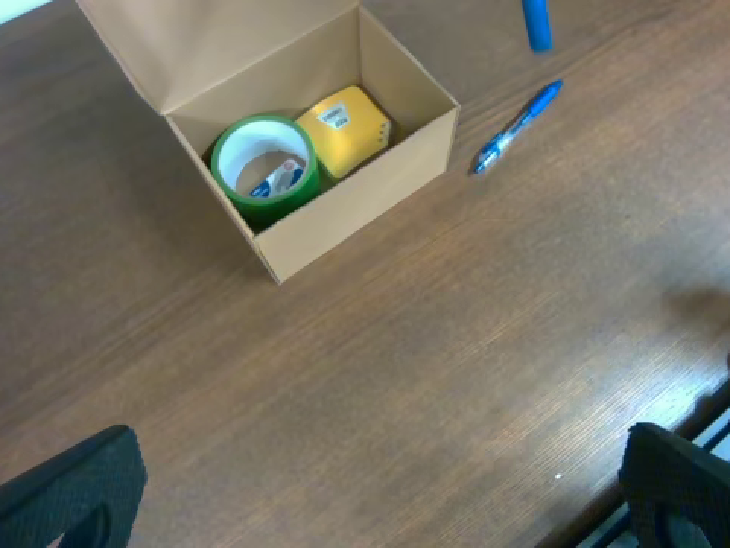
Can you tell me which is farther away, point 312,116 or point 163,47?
Point 312,116
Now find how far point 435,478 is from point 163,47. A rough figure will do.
Around 40 cm
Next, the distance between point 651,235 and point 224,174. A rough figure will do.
Around 39 cm
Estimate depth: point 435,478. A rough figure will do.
Around 39 cm
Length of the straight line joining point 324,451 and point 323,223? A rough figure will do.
Around 18 cm
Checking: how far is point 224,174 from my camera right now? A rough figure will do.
Around 44 cm
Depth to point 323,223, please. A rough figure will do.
Around 40 cm
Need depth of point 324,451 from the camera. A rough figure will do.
Around 40 cm
